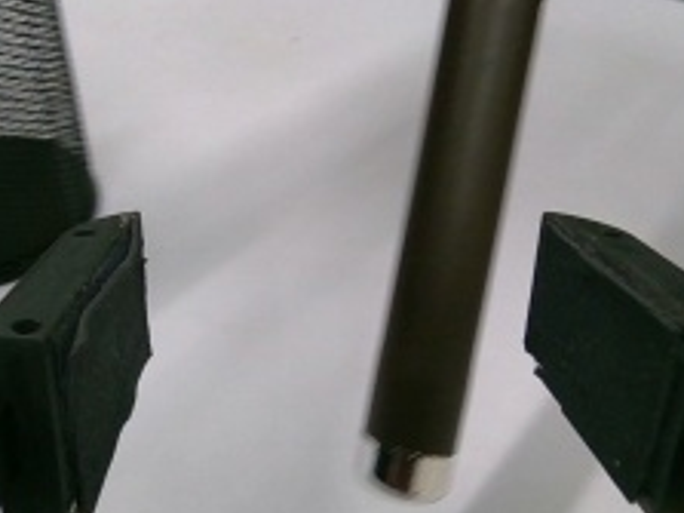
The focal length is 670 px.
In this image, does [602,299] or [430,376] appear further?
[430,376]

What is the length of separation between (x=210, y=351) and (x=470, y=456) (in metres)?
0.08

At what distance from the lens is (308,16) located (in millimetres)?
379

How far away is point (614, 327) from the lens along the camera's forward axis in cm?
8.5

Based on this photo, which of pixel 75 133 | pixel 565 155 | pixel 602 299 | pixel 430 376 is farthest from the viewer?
pixel 565 155

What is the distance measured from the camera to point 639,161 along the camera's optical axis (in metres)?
0.30

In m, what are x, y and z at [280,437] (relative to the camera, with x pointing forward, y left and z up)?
(0.184, 0.017, -0.050)

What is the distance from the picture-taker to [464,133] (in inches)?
4.57

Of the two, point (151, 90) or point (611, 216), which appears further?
point (151, 90)

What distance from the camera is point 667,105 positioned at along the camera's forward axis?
34.0 cm

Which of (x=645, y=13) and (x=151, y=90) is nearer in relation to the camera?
(x=151, y=90)

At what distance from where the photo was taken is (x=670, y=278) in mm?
86

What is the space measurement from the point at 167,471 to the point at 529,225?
0.16m

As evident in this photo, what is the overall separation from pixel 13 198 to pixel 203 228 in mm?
67

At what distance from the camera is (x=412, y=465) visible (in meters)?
0.12

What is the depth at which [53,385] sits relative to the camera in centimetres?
7.0

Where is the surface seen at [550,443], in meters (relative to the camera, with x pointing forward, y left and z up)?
(0.192, -0.059, -0.053)

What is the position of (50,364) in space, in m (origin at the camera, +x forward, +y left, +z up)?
(0.069, 0.031, -0.012)

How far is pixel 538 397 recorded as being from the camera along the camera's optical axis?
0.20 m

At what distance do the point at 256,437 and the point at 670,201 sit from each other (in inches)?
7.88

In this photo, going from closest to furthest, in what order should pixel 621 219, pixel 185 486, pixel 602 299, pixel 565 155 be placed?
1. pixel 602 299
2. pixel 185 486
3. pixel 621 219
4. pixel 565 155

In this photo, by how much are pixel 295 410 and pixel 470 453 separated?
0.05 meters

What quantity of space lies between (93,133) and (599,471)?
230 millimetres
